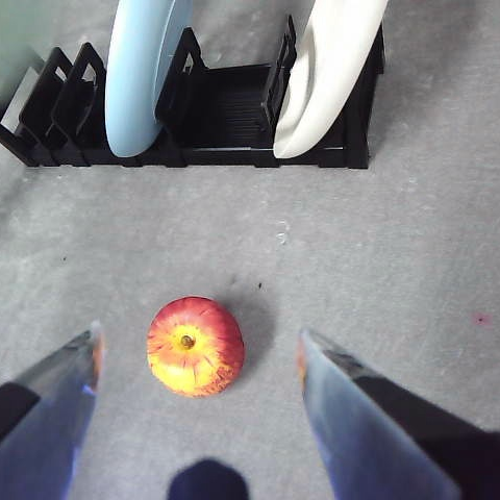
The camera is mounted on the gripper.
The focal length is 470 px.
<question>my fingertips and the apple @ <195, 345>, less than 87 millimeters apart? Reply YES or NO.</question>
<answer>NO.</answer>
